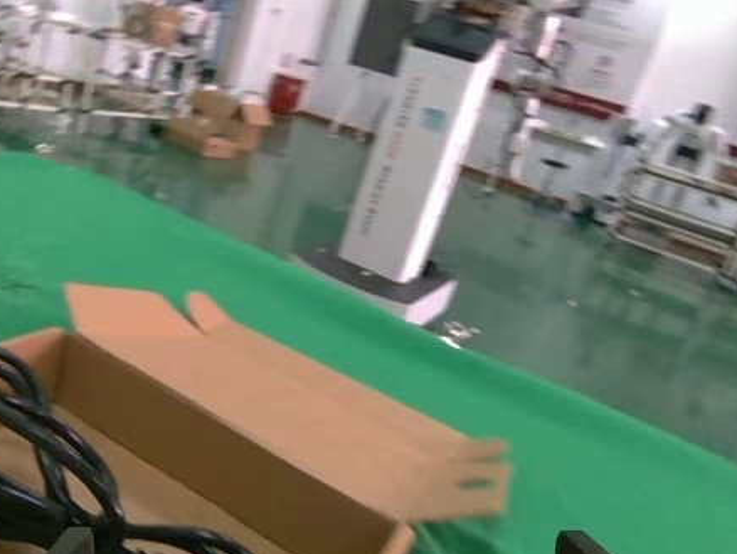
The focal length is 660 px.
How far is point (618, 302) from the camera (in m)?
4.036
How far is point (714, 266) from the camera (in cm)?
527.8
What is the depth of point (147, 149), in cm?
465.7
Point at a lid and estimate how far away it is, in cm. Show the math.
Location: (402, 477)
Opposite edges: (71, 310), (490, 507)
Apparent size = √((490 − 71)² + (507 − 310)²) = 463 px
Physical size ≈ 28.6 cm
Depth = focal length × physical size ÷ apparent size = 660 × 28.6 ÷ 463 = 40.8 cm
